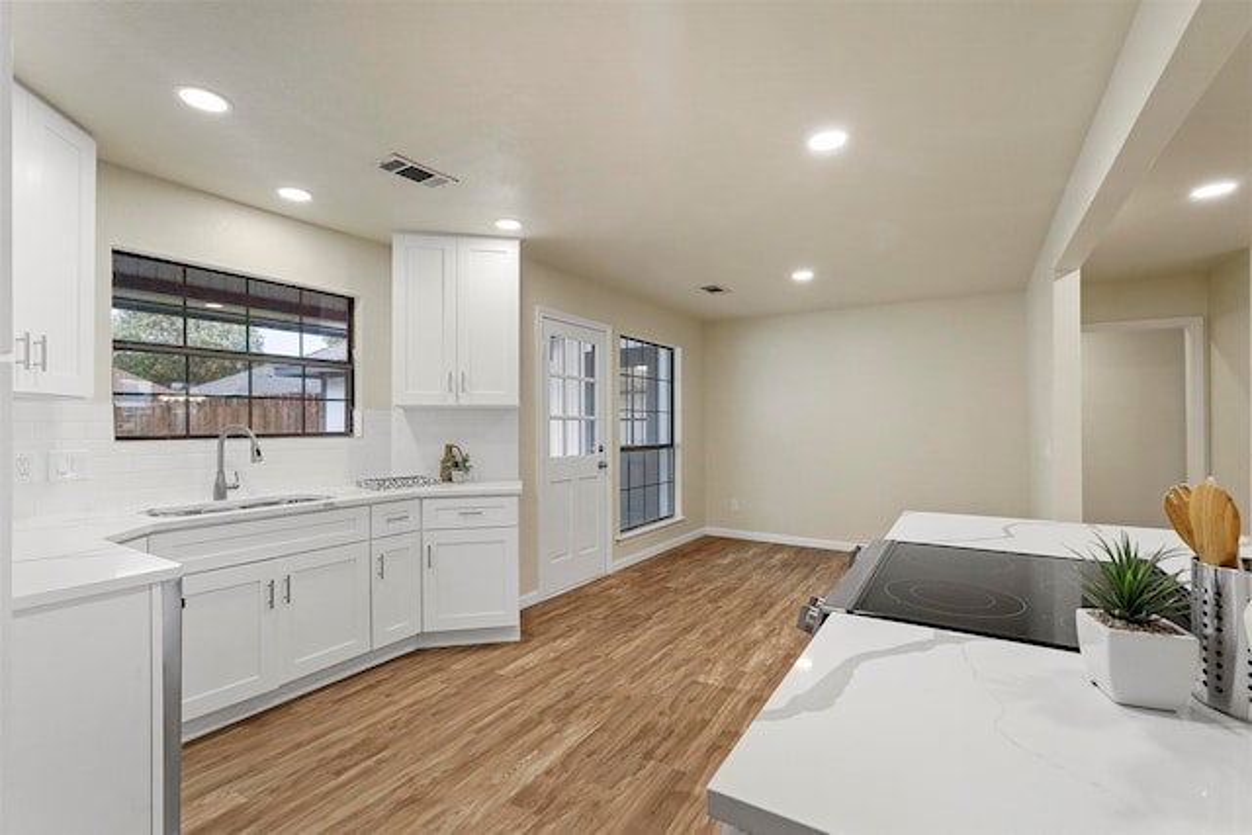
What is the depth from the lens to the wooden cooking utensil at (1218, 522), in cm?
81.5
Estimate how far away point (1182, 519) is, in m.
0.888
